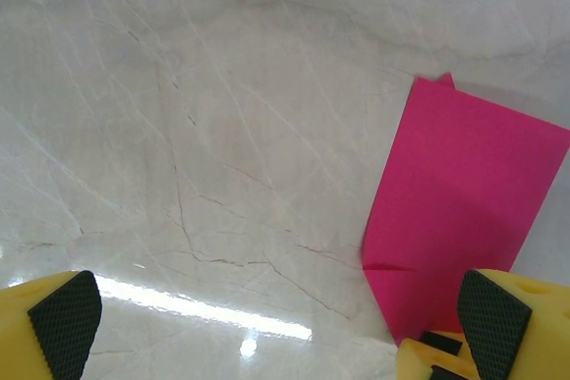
**How far is the paper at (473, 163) in front of your fingers, counting only the direction they point? Reply in plain English.**
That'd be 4.6 inches.

**Relative to my fingertips, how far to the side is the paper? Reply in plain English.**
For the paper: 4.3 inches right.

